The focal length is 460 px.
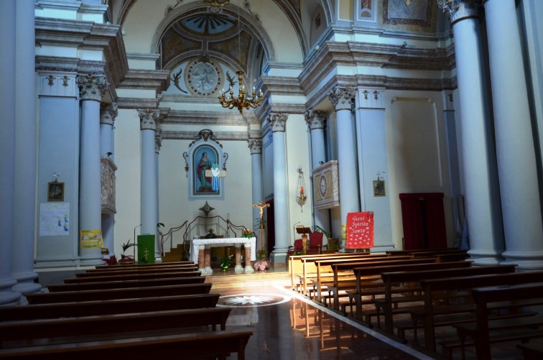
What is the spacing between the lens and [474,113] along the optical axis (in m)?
7.39

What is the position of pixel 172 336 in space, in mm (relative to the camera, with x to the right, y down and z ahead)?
(-595, 936, 2736)

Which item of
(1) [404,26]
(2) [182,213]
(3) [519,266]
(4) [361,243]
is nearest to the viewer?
(3) [519,266]

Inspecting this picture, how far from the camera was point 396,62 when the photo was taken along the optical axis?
14578 mm

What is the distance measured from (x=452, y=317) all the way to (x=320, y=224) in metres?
11.0

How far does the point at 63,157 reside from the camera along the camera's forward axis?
11.0 m

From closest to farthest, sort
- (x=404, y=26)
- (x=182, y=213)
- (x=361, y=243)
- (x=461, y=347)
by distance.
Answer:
(x=461, y=347), (x=361, y=243), (x=404, y=26), (x=182, y=213)

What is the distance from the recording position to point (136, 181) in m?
15.0

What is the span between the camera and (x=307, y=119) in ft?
55.3

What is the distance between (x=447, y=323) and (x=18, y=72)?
5.97 metres

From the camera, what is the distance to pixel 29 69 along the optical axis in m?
6.04

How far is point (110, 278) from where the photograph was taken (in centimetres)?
676

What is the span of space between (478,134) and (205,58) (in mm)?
16956

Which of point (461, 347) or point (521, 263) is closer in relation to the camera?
point (461, 347)

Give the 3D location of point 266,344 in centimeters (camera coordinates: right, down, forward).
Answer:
(-6, 200, 555)

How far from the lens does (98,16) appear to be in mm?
12180

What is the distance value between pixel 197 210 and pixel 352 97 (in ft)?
31.6

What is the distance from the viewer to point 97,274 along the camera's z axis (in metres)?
7.54

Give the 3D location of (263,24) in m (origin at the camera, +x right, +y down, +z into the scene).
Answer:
(-0.32, -5.96, 17.58)

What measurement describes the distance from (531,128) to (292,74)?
37.6ft

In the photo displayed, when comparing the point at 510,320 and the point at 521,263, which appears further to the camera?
the point at 521,263

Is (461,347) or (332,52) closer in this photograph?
(461,347)

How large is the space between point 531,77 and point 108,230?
12.0 metres
